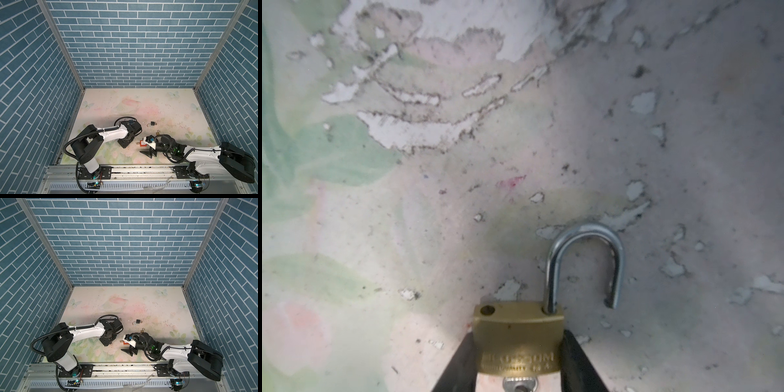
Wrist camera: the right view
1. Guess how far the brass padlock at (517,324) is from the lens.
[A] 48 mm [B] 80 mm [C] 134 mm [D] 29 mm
[B] 80 mm
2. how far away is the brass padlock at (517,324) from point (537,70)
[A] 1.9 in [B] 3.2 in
[B] 3.2 in
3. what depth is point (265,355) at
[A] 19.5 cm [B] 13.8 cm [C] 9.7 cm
[C] 9.7 cm
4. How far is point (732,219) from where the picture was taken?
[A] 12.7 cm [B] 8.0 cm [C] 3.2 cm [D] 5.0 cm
[B] 8.0 cm
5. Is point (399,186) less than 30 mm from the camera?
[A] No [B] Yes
[A] No
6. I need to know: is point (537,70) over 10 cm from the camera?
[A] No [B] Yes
[A] No
